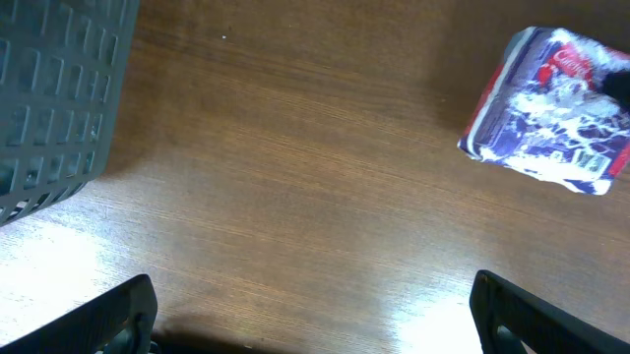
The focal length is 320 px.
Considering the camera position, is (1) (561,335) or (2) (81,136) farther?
(2) (81,136)

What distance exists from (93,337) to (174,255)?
12.63 inches

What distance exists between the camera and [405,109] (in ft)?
1.160

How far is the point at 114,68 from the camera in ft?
1.046

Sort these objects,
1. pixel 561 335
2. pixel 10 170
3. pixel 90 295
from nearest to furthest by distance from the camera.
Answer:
pixel 561 335
pixel 10 170
pixel 90 295

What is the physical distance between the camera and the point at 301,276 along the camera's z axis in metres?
0.371

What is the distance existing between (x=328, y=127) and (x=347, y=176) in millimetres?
59

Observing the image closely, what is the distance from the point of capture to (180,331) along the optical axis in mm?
374

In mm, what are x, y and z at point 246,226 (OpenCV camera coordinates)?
(-79, 55, 363)

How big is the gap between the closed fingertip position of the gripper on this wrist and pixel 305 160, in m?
0.267

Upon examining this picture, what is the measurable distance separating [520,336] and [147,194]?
36.9cm

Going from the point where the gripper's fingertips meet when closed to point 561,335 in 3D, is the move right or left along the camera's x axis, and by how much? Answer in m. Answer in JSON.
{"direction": "right", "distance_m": 0.050}

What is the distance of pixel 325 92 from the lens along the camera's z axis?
13.76 inches

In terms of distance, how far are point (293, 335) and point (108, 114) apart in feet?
1.051

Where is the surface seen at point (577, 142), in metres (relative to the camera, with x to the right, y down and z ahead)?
(0.218, -0.030, 0.264)

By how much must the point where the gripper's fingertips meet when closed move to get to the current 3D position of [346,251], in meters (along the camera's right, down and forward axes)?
(0.035, 0.051, 0.274)

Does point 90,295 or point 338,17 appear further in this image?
point 90,295

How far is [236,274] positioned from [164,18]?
0.293 m

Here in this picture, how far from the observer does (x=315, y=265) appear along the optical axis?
370 mm

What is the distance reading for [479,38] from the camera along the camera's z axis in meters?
0.348

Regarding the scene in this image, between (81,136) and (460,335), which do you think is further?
(460,335)

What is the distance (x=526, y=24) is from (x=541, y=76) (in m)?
0.129

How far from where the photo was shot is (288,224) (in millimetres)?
364

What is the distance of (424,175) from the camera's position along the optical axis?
362 mm

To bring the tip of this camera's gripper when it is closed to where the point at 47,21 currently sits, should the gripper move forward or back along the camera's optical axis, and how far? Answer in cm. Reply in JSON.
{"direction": "forward", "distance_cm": 12.1}

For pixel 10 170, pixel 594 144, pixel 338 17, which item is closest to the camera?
pixel 10 170

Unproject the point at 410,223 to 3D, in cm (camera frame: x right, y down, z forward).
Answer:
(10.8, 5.3, 36.7)
